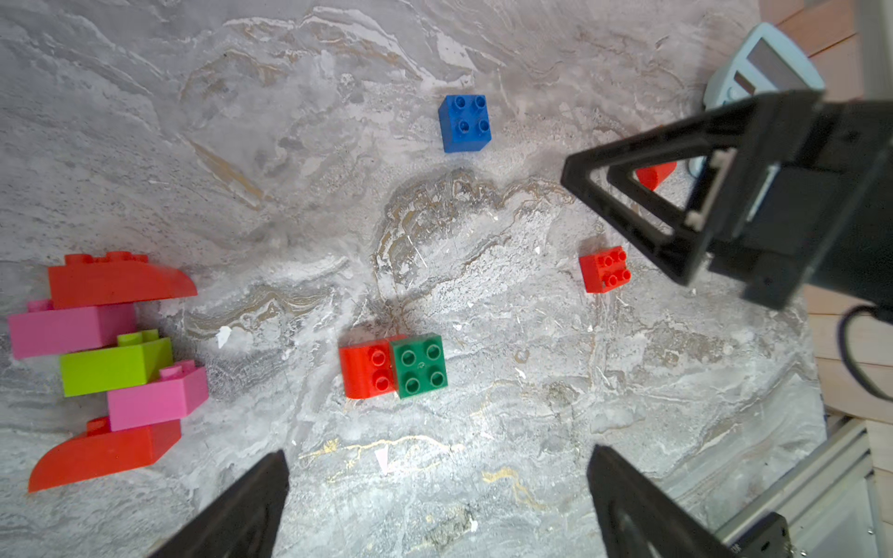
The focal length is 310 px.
How far should the hand move laterally to line up with the dark green brick @ (420,364)? A rough figure will do.
=> Left by 1 centimetre
Relative to where the hand is now, is the small red brick @ (605,268) left or right?
=> Right
Forward gap along the tool axis between gripper tips and the small red brick @ (605,268)? A rough figure will do.
=> ~18 centimetres
